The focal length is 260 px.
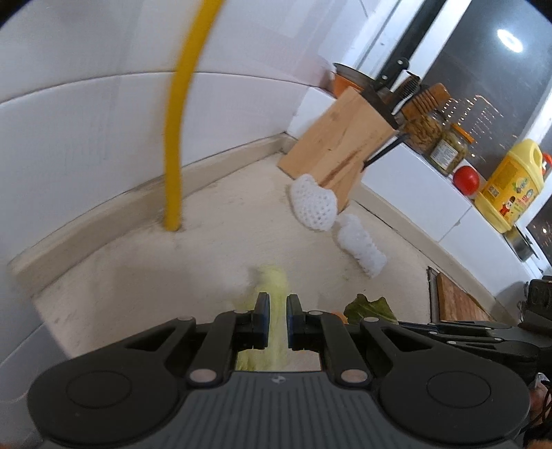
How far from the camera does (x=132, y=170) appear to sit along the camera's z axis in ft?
0.75

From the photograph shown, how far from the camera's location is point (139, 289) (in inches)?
8.55

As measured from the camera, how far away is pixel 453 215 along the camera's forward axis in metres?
0.49

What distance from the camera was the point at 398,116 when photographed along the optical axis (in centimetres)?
34.8

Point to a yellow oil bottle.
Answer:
[511,187]

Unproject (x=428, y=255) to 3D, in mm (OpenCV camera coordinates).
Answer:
(361, 41, 545)

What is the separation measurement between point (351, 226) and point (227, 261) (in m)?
0.20

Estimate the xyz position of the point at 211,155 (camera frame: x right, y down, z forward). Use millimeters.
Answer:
(-99, -123, 362)

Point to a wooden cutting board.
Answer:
(455,301)

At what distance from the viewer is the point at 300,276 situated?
1.072 feet

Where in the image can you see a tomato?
(466, 180)

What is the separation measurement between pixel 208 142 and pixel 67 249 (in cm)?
22.9

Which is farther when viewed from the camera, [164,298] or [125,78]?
[164,298]

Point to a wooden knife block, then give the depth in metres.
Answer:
(342, 152), 0.428 metres

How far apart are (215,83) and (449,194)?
0.51m

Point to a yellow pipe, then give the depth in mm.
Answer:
(174, 145), 230 mm

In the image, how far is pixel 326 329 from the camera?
0.291ft

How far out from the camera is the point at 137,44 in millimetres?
131

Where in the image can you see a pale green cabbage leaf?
(273, 287)

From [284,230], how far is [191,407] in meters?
0.34

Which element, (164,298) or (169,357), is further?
(164,298)

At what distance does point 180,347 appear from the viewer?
0.250 feet

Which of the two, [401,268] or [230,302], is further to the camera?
[401,268]
